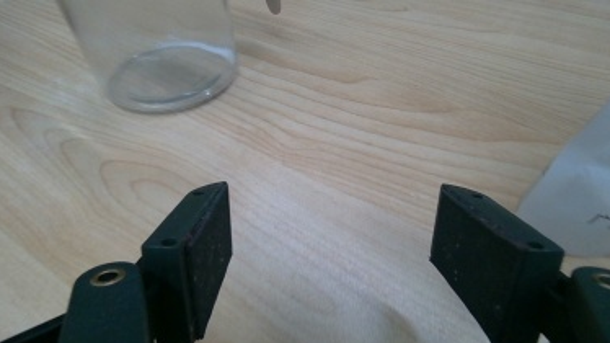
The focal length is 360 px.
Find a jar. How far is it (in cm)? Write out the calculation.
Pixel: (162, 56)
Edge pixels: (85, 57), (235, 57)
Apparent size = 235 - 85 = 150 px
Physical size ≈ 7.3 cm
Depth = focal length * physical size / apparent size = 360 * 7.3 / 150 = 17.5 cm
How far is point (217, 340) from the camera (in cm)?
11.4
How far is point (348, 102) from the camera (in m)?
0.192
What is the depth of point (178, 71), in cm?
17.2
